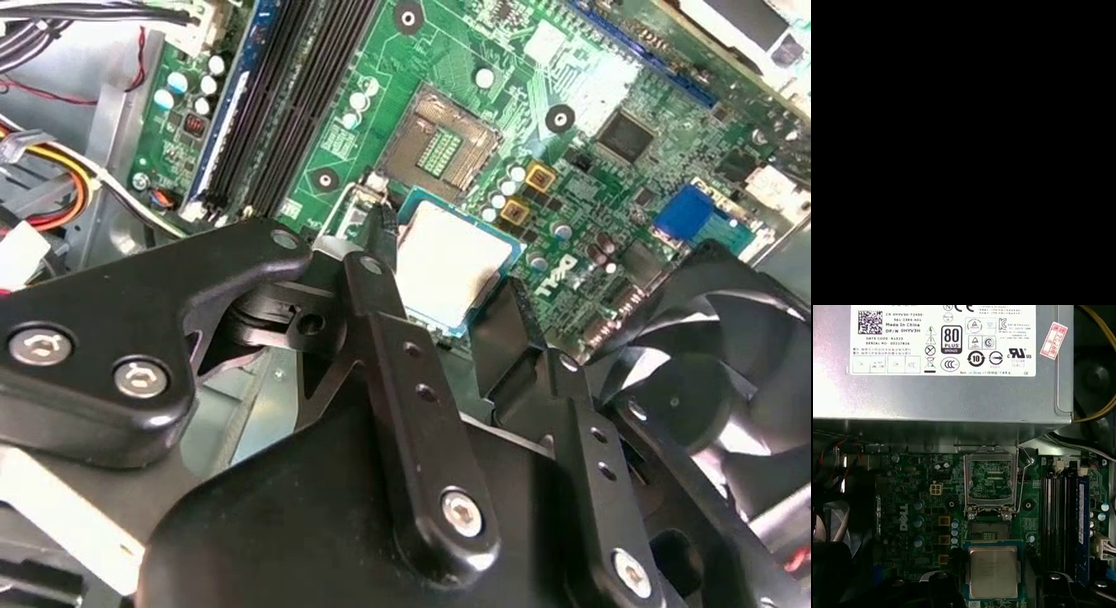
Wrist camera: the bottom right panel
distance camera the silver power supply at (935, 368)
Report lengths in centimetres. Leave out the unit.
10.5
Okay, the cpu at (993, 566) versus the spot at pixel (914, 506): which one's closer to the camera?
cpu at (993, 566)
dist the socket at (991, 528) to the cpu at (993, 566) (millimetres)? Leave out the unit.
93
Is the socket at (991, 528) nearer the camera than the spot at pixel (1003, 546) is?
no
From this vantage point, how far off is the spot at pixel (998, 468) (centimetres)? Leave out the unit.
24.4
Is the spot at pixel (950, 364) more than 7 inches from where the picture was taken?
no
